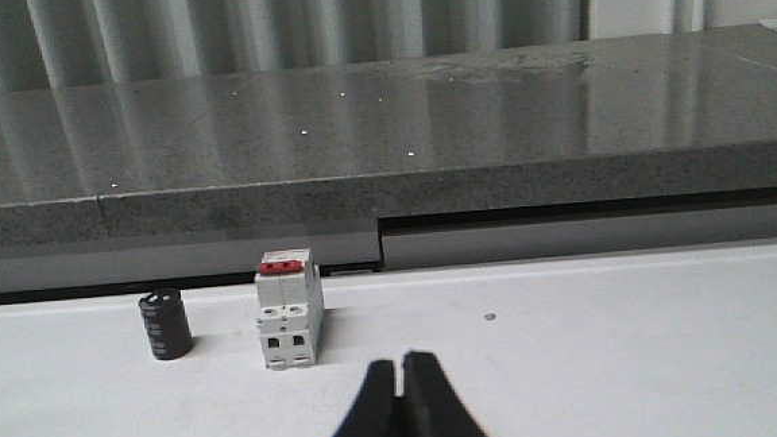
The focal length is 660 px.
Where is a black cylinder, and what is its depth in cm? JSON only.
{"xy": [162, 309], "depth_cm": 48.4}
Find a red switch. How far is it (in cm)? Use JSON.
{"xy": [270, 267], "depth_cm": 46.7}
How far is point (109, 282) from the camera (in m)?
0.603
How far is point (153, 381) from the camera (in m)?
0.474
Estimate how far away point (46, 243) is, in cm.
57.4
